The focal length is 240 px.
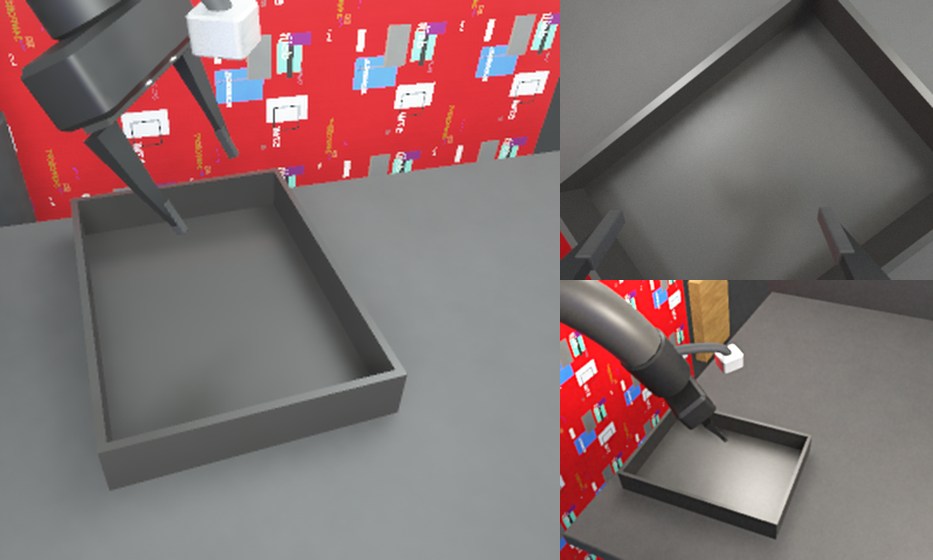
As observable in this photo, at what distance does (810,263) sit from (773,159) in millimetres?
96

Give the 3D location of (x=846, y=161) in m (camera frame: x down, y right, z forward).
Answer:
(0.019, 0.088, 0.214)

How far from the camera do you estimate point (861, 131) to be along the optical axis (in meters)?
0.214

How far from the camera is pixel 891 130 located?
21.2cm

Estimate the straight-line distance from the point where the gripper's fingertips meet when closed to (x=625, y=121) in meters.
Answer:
0.171

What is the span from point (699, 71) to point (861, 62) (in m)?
0.139

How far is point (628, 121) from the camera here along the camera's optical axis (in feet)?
0.626

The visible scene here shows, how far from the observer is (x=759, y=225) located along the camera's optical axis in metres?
0.216

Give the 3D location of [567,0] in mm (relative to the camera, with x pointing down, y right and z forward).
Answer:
(-143, -184, 249)

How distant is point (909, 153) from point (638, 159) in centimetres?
24.4

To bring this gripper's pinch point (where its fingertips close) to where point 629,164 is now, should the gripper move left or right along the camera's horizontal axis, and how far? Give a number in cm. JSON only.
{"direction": "left", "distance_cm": 9.9}

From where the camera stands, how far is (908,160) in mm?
209

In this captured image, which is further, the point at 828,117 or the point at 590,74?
the point at 590,74

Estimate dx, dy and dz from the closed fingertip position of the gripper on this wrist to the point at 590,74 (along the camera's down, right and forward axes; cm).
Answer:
(-10.0, -14.4, 12.9)

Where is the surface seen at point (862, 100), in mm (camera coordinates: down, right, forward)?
(-35, 103, 216)

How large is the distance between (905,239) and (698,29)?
250 millimetres

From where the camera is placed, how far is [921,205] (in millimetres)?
199

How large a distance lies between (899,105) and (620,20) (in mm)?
274

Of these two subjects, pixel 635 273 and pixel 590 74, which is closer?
pixel 635 273

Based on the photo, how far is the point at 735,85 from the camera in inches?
8.90

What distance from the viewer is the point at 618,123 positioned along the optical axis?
0.775 ft

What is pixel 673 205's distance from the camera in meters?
0.224

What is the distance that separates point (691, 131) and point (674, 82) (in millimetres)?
51

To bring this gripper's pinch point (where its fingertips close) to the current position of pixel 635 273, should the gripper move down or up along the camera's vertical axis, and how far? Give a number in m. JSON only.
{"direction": "down", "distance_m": 0.085}
